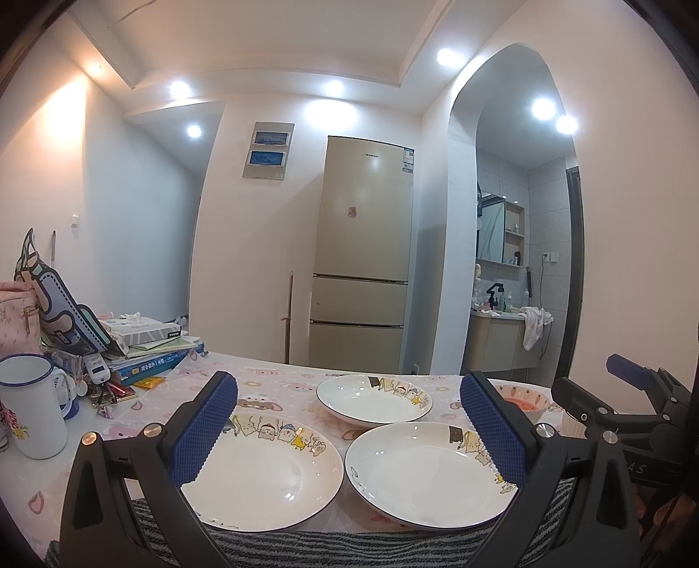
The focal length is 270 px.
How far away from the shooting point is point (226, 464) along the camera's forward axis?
24.3 cm

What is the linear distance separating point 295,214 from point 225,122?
1.062m

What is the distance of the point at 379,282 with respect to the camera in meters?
1.461

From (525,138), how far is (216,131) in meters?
3.021

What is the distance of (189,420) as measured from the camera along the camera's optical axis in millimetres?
69

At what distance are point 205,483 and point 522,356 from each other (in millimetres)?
2167

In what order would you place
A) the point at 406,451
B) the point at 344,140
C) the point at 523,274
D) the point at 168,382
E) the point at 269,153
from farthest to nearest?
the point at 523,274, the point at 269,153, the point at 344,140, the point at 168,382, the point at 406,451

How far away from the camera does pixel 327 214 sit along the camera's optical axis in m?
1.396

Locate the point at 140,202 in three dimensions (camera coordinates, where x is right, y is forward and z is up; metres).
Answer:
(-2.409, 2.258, 1.066)

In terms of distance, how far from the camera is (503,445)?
0.067m

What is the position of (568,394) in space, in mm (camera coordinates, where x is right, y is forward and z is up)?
(145, 124, -66)

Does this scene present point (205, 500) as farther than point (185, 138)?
No

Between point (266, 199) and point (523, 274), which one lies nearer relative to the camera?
point (266, 199)

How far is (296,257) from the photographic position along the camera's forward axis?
186.6cm

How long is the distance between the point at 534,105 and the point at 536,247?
52.57 inches

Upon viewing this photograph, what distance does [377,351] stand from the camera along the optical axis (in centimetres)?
147.5

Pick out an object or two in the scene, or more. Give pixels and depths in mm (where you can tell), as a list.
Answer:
- fridge (362, 279): 1447 mm
- white enamel mug (31, 405)
- striped cloth (327, 546)

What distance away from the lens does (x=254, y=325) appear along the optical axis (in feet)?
6.015
